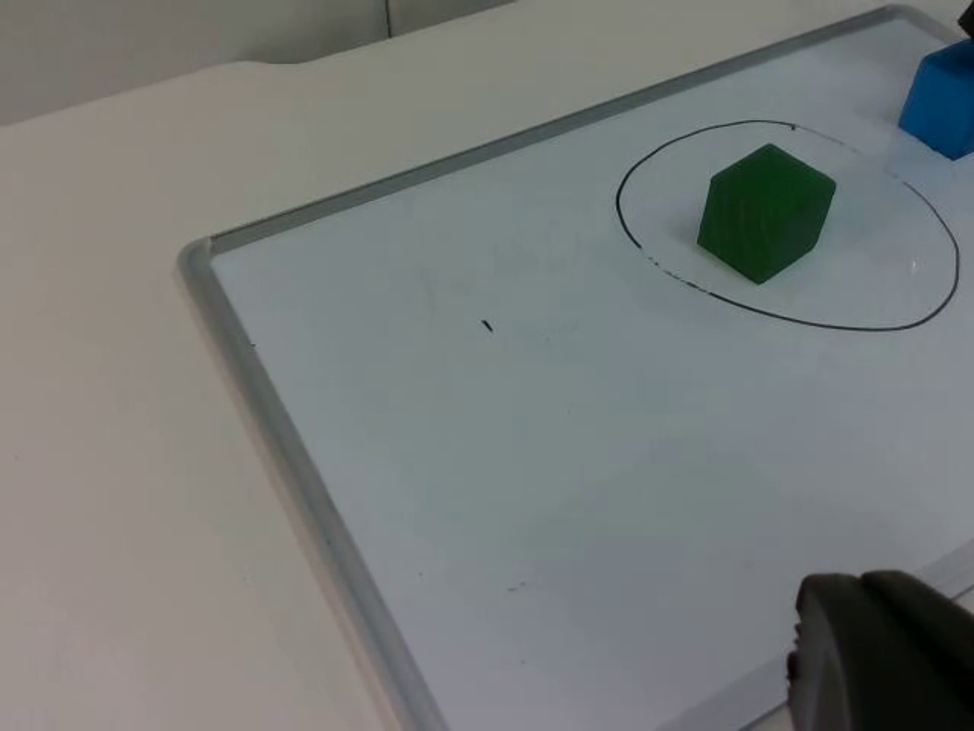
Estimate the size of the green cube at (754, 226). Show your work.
Actual span ≈ 6.8 cm
Endpoints: (731, 265), (795, 158)
Span in pixels = √((795 - 731)² + (265 - 158)²) = 125 px
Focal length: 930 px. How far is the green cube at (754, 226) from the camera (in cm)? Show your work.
Distance from the camera = focal length × actual span / span in pixels = 930 × 6.8 / 125 = 50.6 cm
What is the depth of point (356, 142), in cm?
64.6
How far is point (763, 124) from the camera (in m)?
0.650
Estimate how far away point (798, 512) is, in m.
0.444
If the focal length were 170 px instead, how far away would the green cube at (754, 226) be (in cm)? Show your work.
Distance from the camera = focal length × actual span / span in pixels = 170 × 6.8 / 125 = 9.2 cm
